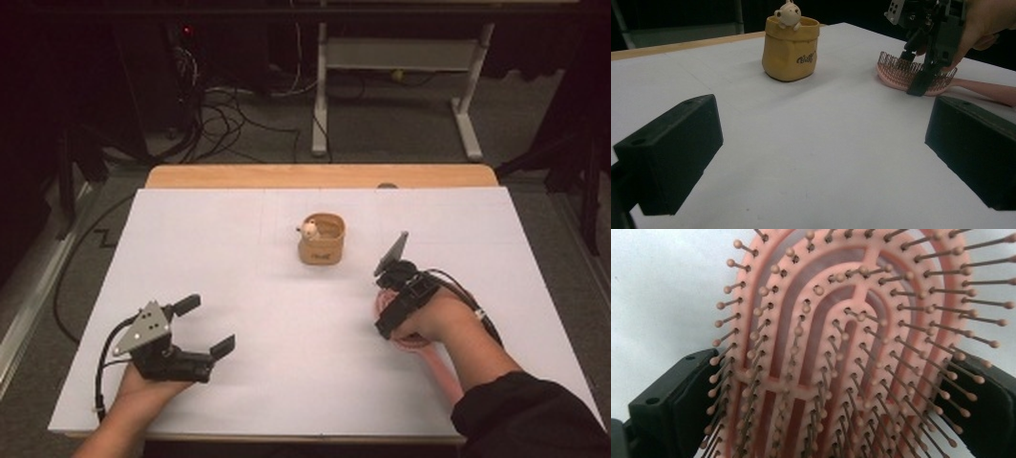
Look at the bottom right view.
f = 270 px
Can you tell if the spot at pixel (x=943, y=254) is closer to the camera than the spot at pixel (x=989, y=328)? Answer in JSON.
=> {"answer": true}
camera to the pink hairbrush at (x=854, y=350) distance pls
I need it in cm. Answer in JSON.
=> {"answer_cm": 7.6}
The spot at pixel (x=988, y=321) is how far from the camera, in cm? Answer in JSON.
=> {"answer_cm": 8.8}
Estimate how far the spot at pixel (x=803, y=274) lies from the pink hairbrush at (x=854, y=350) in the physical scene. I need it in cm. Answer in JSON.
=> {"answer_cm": 2.5}
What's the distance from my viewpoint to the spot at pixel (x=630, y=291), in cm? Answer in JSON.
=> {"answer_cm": 8.9}
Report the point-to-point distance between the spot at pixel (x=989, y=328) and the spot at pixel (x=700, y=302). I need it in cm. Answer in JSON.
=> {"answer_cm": 9.9}
